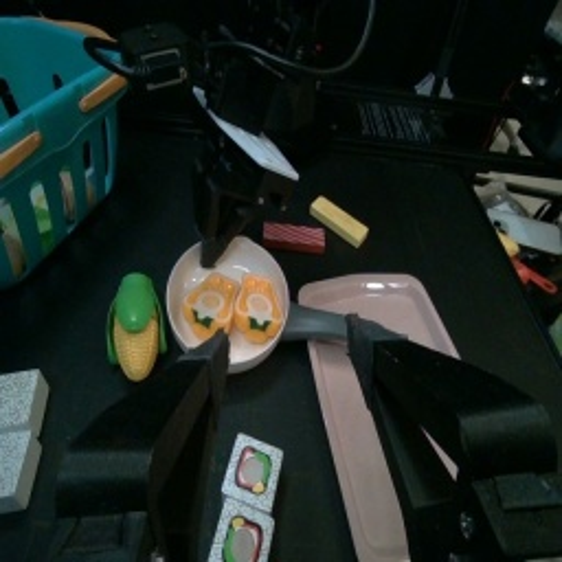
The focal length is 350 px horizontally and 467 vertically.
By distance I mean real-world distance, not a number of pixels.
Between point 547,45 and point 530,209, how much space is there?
0.296 metres

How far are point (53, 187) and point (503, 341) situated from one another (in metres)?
0.496

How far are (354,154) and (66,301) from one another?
44.8cm

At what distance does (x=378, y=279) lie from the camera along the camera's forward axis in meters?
0.405

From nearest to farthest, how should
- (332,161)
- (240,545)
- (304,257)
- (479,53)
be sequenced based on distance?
(240,545) < (304,257) < (332,161) < (479,53)

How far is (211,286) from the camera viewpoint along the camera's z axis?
1.168ft

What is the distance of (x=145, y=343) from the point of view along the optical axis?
300 mm

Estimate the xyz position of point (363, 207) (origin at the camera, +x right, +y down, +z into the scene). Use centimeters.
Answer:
(11.8, -8.4, 50.0)

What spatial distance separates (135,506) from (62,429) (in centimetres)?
27.2

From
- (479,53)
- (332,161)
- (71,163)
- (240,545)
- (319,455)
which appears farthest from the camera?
(479,53)

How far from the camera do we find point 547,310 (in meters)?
0.768

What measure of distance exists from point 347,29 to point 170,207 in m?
0.487

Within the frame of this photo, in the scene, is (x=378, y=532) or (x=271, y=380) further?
(x=271, y=380)

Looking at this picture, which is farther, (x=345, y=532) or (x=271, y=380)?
(x=271, y=380)

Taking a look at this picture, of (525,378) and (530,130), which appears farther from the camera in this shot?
(530,130)

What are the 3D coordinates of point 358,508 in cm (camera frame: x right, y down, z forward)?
(6.0, 13.1, 26.7)

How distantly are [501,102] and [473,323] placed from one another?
0.543 m

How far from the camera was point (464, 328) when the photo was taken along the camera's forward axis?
391 mm

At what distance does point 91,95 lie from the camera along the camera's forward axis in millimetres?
341

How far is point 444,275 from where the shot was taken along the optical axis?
436 millimetres

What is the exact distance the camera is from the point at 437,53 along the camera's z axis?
2.325 ft

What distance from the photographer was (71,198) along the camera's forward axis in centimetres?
38.0

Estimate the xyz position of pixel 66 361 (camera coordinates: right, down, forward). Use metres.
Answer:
(-0.202, 0.054, 0.320)
